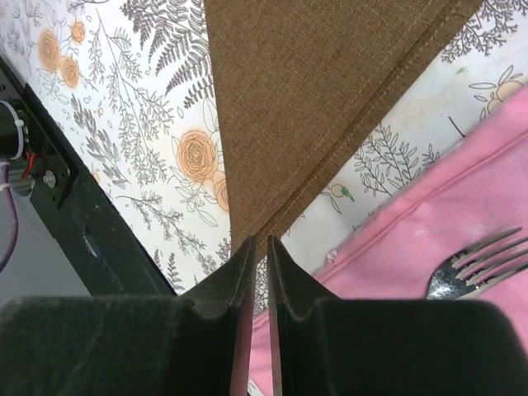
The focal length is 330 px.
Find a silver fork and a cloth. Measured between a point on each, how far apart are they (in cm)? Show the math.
Silver fork: pixel (459, 278), depth ≈ 16.6 cm
Cloth: pixel (468, 198), depth ≈ 15.2 cm
Difference in the image plane ≈ 4.1 cm
Depth difference = 16.6 - 15.2 = 1.4 cm
Total distance = sqrt(difference in the image plane^2 + depth difference^2) = sqrt(4.1^2 + 1.4^2) = 4.3 cm
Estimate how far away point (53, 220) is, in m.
0.39
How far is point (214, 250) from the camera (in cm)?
25.8
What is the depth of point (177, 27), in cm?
23.3
